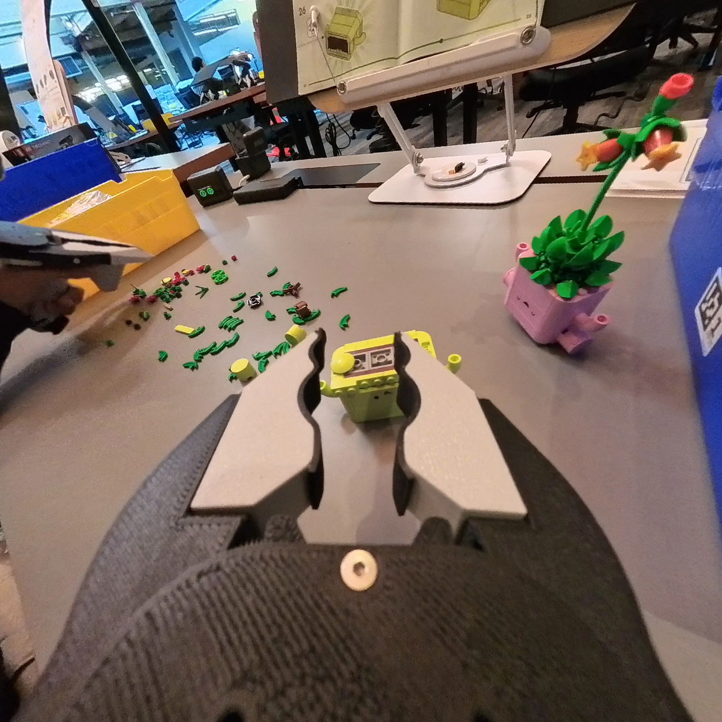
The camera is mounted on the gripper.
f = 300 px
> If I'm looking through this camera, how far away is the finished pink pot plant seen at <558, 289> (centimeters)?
About 17.4 cm.
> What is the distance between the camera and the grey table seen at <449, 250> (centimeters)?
Estimated at 32.4 cm.
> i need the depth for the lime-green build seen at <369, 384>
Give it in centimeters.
Around 18.0 cm.
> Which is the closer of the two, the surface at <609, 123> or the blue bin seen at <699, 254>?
The blue bin seen at <699, 254> is closest.
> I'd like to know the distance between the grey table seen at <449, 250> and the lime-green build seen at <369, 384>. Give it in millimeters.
Approximately 216 mm.
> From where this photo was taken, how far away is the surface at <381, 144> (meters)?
That's 2.522 m.
